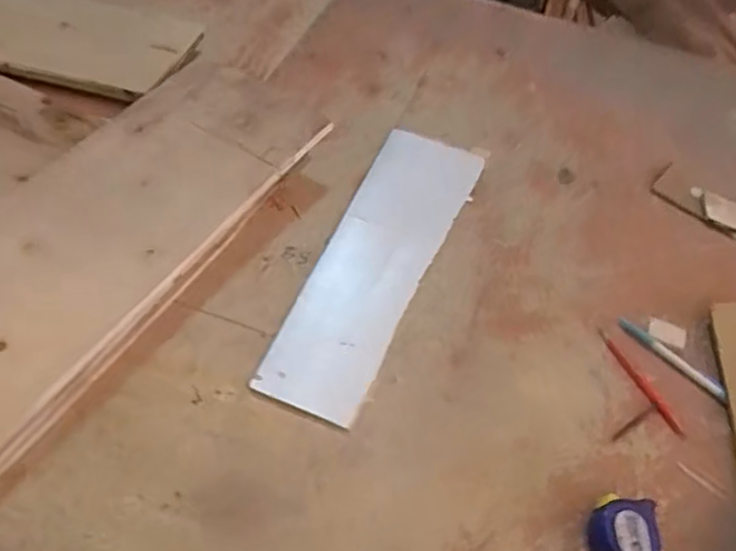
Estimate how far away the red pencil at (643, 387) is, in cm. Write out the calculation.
Opposite edges: (599, 329), (684, 434)
Actual size across the view: about 14.0 cm
Size in pixels = sqrt((684 - 599)^2 + (434 - 329)^2) = 135 px
Focal length: about 630 px
Depth = focal length * actual size / size in pixels = 630 * 14.0 / 135 = 65.3 cm
